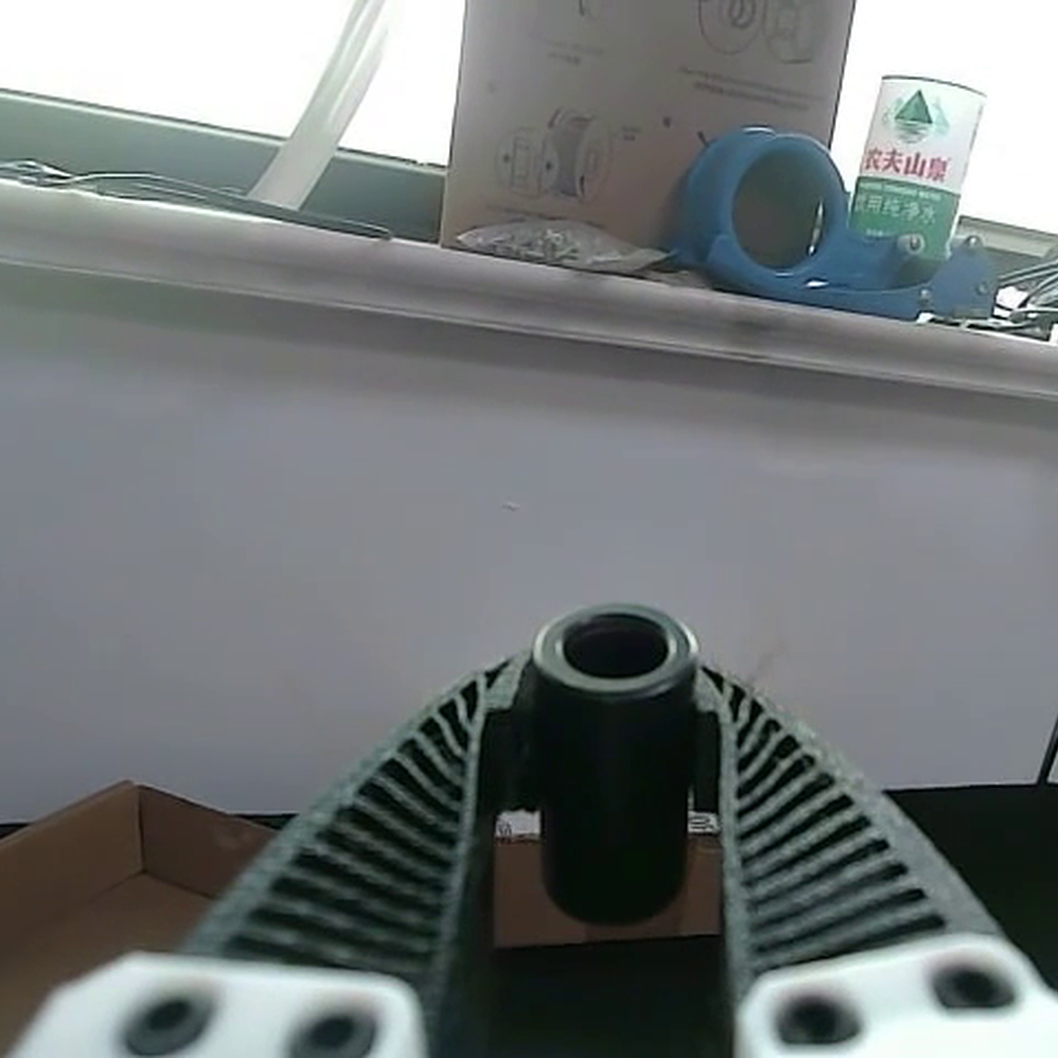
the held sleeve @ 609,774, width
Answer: around 0.021 metres
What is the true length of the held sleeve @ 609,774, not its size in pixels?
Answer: around 0.043 metres
